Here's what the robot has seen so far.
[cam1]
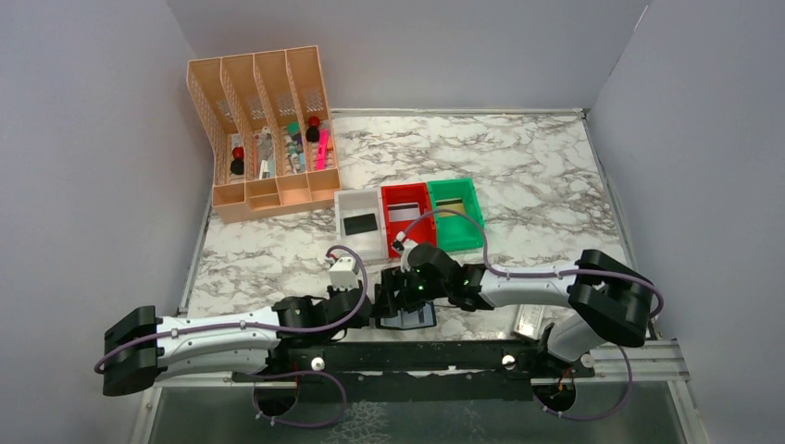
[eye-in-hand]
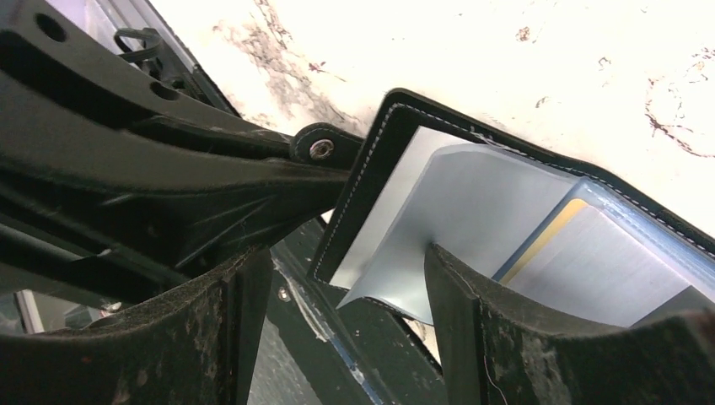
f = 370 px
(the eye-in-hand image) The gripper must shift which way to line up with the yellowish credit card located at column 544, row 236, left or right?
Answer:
right
